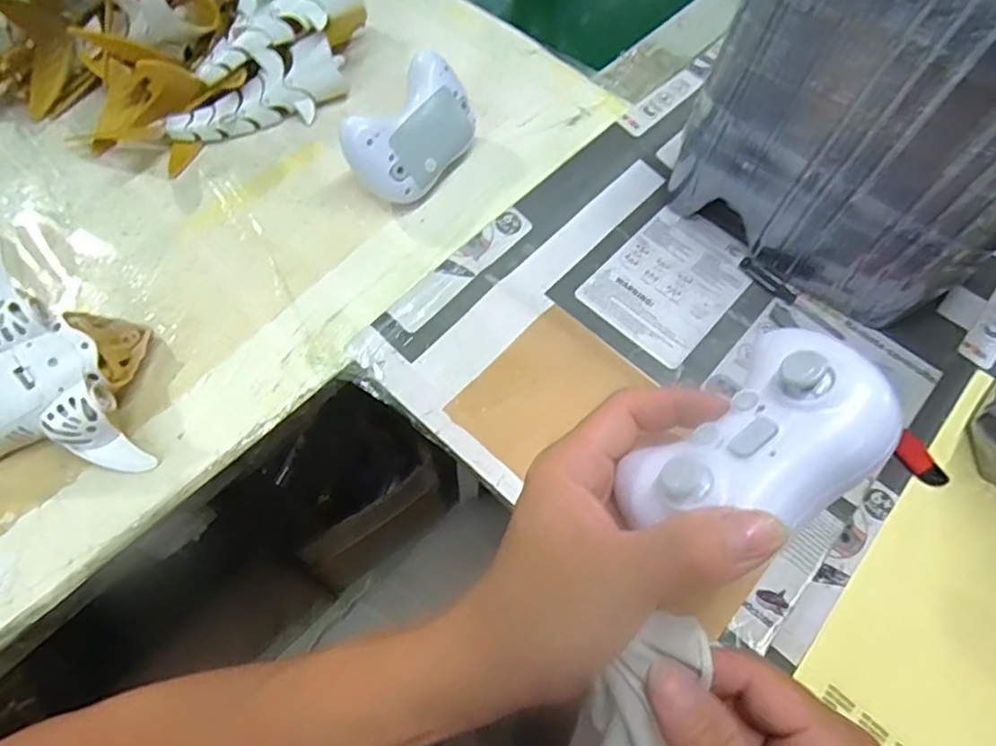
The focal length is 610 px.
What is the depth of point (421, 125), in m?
0.438
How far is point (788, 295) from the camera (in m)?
0.442
